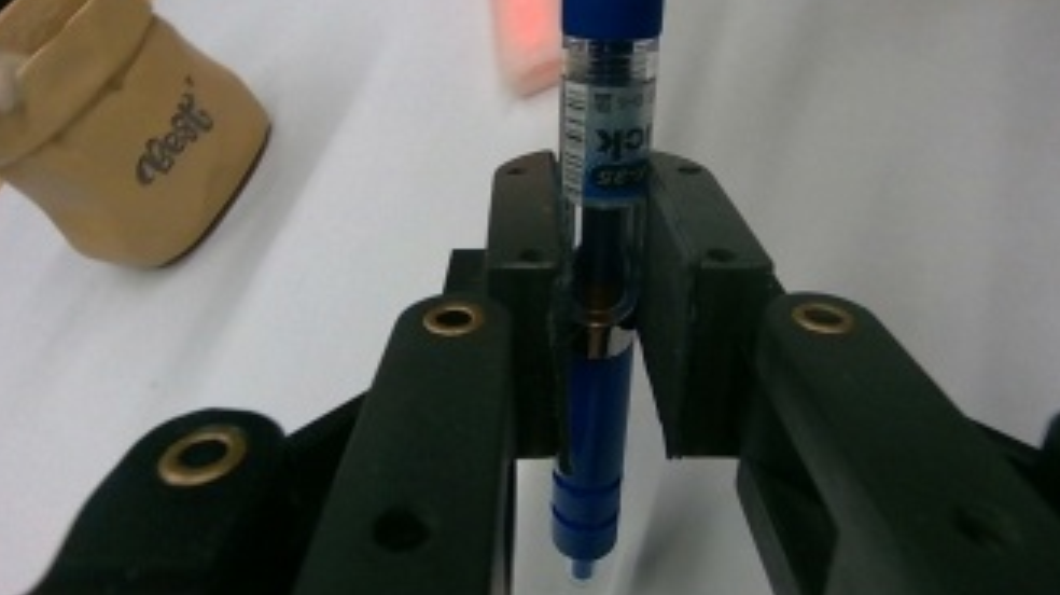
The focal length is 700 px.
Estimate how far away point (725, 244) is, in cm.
8.2
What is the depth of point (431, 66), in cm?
25.2
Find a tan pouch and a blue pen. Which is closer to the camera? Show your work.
Tan pouch: at (130, 140), depth ≈ 22.4 cm
Blue pen: at (596, 425), depth ≈ 10.1 cm
Compare the depths: 10.1 < 22.4
Closer: blue pen
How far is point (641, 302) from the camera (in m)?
0.096
